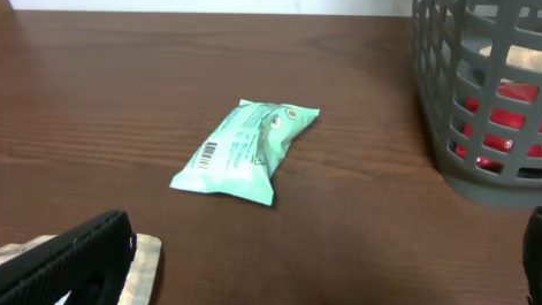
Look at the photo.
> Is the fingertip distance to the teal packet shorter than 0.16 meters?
No.
